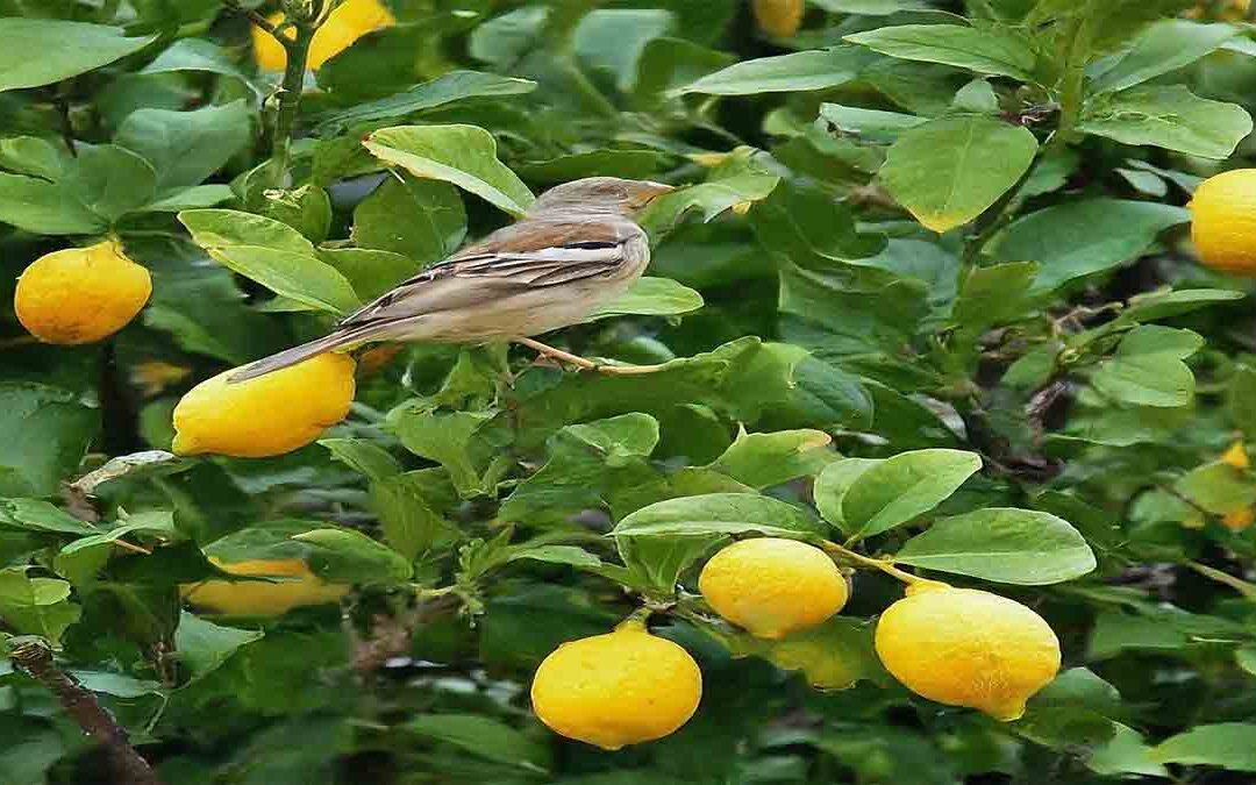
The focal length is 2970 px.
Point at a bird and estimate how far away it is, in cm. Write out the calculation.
Position in the image: (511, 279)
Opposite edges: (232, 380), (672, 188)
Size in pixels = √((672 - 232)² + (380 - 188)²) = 480 px
Real size ≈ 18.1 cm
Distance from the camera = focal length · real size / size in pixels = 2970 · 18.1 / 480 = 112.0 cm
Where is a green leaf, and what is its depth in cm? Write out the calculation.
Position in the image: (422, 98)
Opposite edges: (314, 121), (535, 83)
Size in pixels = √((535 - 314)² + (121 - 83)²) = 224 px
Real size ≈ 9.0 cm
Distance from the camera = focal length · real size / size in pixels = 2970 · 9.0 / 224 = 119.3 cm
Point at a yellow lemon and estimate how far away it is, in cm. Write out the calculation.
Position in the image: (265, 409)
Opposite edges: (175, 435), (354, 386)
Size in pixels = √((354 - 175)² + (435 - 386)²) = 186 px
Real size ≈ 6.6 cm
Distance from the camera = focal length · real size / size in pixels = 2970 · 6.6 / 186 = 105.4 cm
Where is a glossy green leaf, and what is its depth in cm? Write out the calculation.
Position in the image: (1003, 548)
Opposite edges: (905, 546), (1093, 552)
Size in pixels = √((1093 - 905)² + (552 - 546)²) = 188 px
Real size ≈ 6.4 cm
Distance from the camera = focal length · real size / size in pixels = 2970 · 6.4 / 188 = 101.1 cm
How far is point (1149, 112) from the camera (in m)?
1.134
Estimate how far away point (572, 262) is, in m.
1.125
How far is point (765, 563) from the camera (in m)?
0.985
